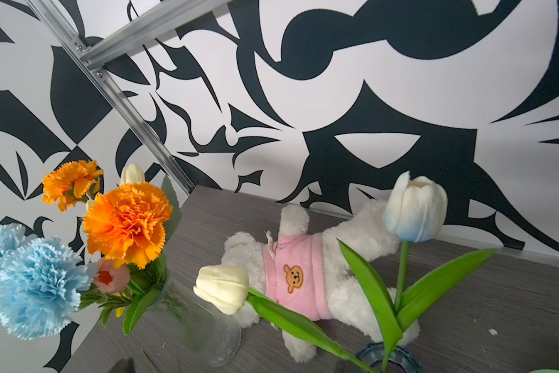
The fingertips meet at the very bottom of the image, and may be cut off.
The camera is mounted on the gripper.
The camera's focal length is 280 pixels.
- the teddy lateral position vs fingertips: 2.9 in to the right
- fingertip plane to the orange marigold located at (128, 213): 5.9 in
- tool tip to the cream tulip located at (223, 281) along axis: 4.2 in
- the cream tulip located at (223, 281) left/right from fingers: 0.8 in to the left
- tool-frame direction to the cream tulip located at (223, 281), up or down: down
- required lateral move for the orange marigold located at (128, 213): left
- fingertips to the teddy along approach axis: 10.9 in
